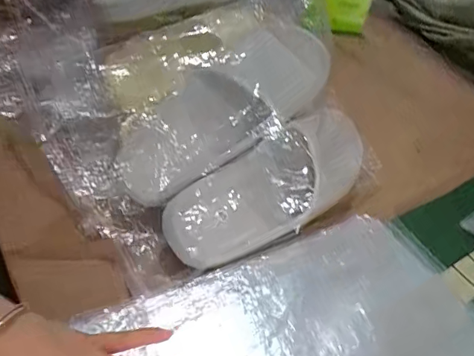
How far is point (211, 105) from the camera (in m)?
0.45
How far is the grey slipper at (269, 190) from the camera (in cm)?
50.3
